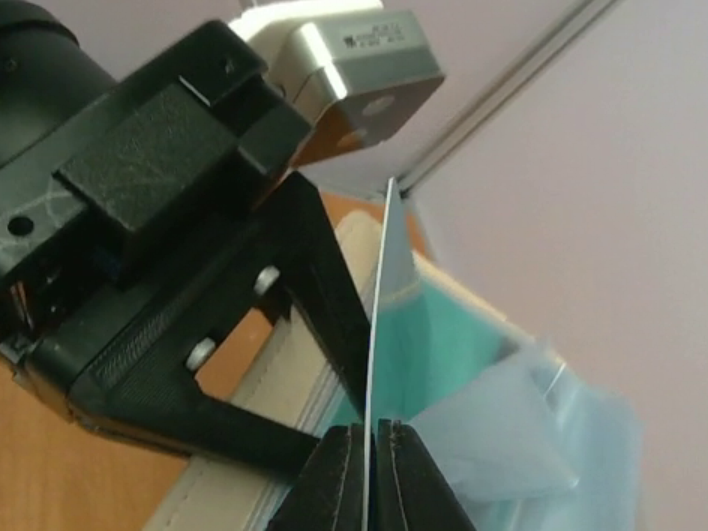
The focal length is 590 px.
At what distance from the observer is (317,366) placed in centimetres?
14.4

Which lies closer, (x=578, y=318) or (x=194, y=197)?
(x=194, y=197)

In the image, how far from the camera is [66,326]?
10.4 centimetres

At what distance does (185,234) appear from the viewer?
117mm

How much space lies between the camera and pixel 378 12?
0.507 feet

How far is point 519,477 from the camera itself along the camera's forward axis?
0.495ft

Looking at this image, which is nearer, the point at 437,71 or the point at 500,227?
the point at 437,71

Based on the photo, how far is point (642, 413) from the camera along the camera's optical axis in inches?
23.50

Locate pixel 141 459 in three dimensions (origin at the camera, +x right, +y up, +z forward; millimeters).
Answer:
(-147, -135, 415)

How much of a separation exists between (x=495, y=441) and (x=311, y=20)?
4.56 inches

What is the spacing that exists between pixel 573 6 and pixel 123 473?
26.17 inches

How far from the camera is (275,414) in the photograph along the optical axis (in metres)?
0.136

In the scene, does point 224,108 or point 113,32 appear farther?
point 113,32

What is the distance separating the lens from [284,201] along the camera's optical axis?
0.430ft

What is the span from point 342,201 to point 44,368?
2.142ft

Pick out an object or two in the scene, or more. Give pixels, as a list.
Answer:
- thin plastic card (377,299)

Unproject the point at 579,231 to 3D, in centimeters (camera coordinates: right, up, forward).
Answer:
(26.0, 3.9, 67.1)
